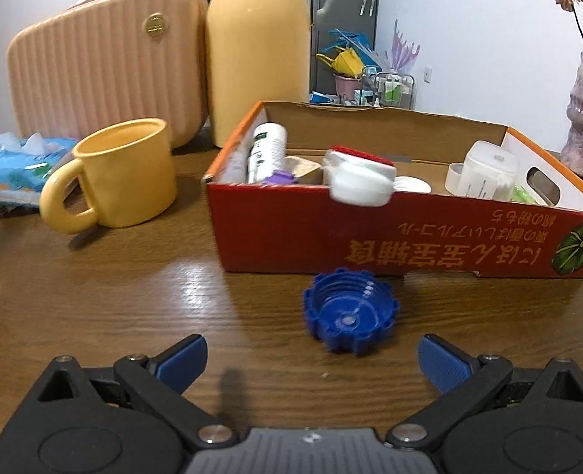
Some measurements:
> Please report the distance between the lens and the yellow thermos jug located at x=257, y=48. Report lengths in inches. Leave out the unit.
13.9
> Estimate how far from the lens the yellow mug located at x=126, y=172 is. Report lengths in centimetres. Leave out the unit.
25.8
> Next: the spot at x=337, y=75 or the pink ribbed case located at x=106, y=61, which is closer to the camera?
pink ribbed case located at x=106, y=61
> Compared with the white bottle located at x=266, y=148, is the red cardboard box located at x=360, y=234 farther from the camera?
No.
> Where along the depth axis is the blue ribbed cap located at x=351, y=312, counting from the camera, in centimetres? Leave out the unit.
19.6
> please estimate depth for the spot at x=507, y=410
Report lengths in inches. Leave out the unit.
2.2
